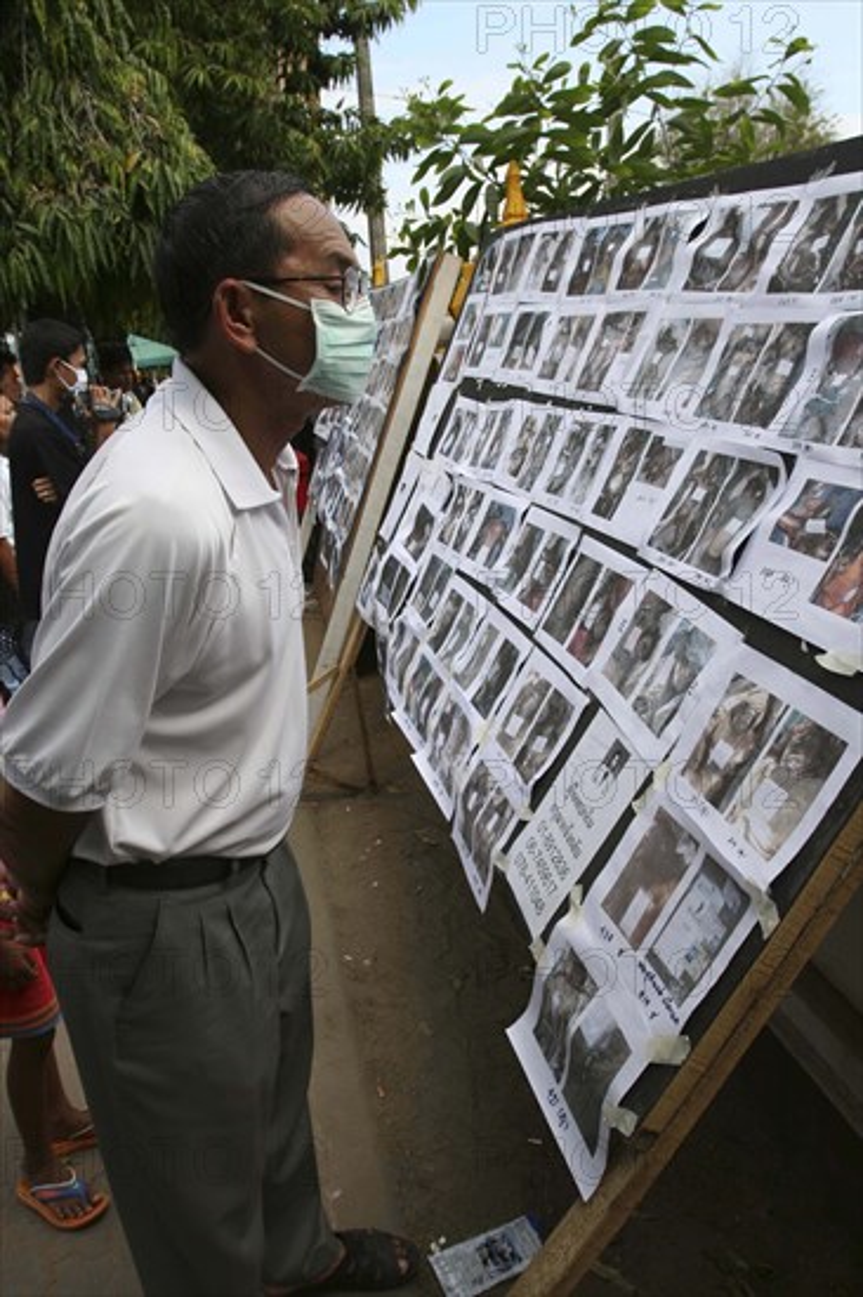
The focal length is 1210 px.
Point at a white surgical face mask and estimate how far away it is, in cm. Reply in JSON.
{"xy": [333, 347], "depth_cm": 132.0}
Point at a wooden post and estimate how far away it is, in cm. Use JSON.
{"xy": [376, 503], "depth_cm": 264.6}
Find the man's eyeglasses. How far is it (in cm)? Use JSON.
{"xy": [347, 281], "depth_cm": 135.0}
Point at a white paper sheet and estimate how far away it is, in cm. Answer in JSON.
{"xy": [574, 821], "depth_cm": 143.0}
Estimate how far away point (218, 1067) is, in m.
1.325
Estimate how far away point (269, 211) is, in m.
1.283
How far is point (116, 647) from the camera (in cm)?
115.2
